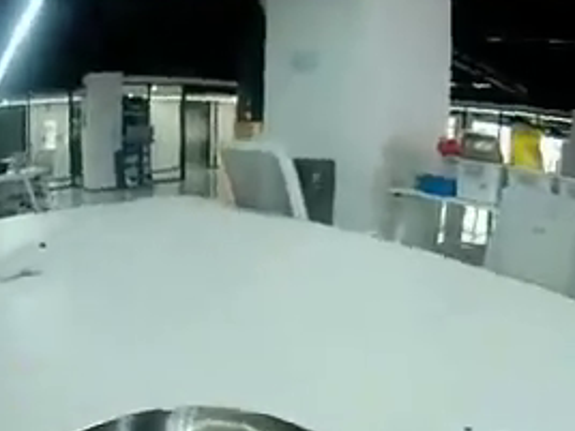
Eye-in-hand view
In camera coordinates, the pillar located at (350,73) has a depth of 3.01 m.
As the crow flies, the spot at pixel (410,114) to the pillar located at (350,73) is 0.56 m.
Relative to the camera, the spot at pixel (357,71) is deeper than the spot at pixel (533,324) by 2.31 m.
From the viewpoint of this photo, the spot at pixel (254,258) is 0.97 m away.
